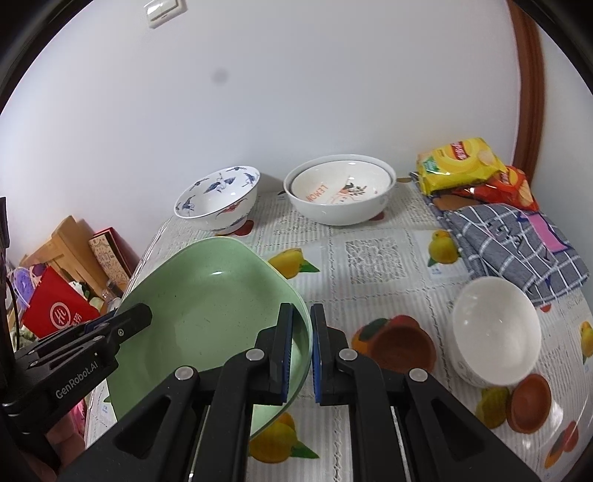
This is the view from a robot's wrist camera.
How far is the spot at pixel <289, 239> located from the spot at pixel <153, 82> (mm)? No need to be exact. 479 millimeters
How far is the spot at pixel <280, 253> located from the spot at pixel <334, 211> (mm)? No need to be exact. 107 millimeters
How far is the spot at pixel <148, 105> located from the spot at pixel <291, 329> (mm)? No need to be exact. 578 millimeters
